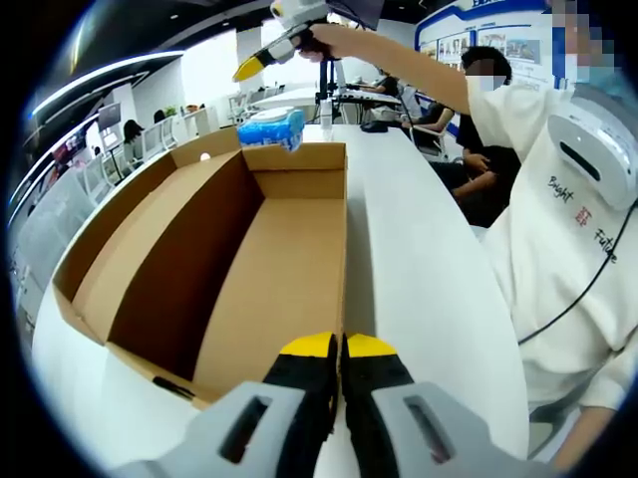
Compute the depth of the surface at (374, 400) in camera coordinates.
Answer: 2.1 in.
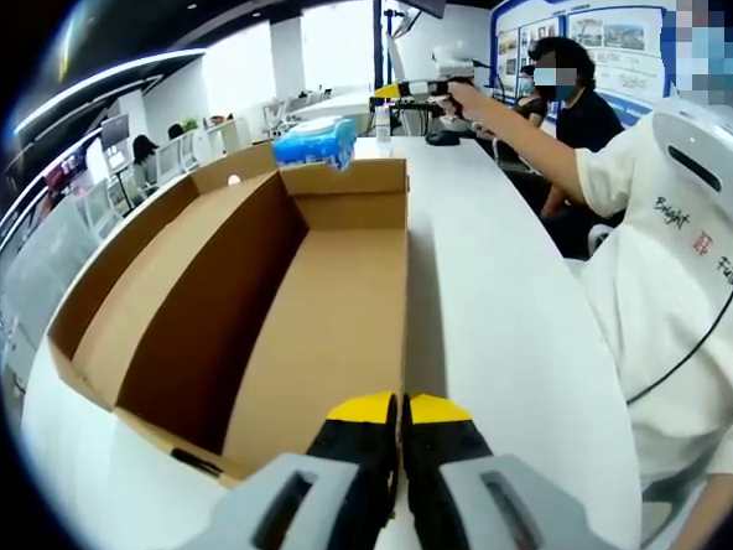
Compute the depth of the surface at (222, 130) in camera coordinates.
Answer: 137.3 in.
